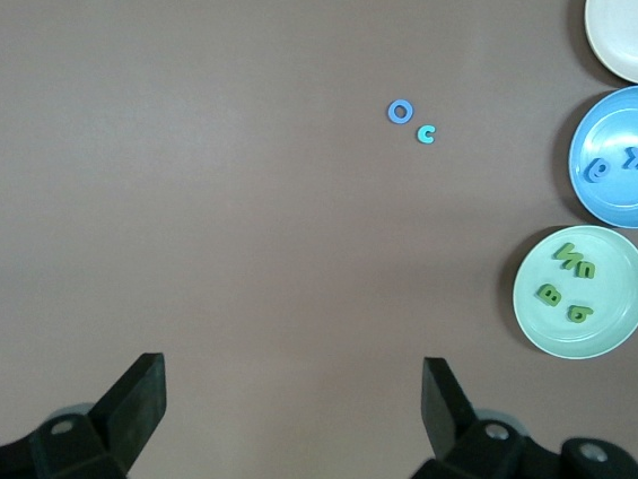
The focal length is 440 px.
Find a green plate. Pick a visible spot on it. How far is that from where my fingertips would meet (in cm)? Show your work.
Where the fingertips would meet: pixel (294, 378), depth ≈ 16.4 cm
Green plate: pixel (585, 264), depth ≈ 63.4 cm
Forward = object depth - fingertip depth = 63.4 - 16.4 = 47.0 cm
Right of the fingertips ≈ 39.5 cm
Down from the fingertips ≈ 1.4 cm
Total distance = √(forward² + right² + down²) = √(47.0² + 39.5² + 1.4²) = 61.4 cm
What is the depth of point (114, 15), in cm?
59.8
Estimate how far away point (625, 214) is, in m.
0.62
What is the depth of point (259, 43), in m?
0.60
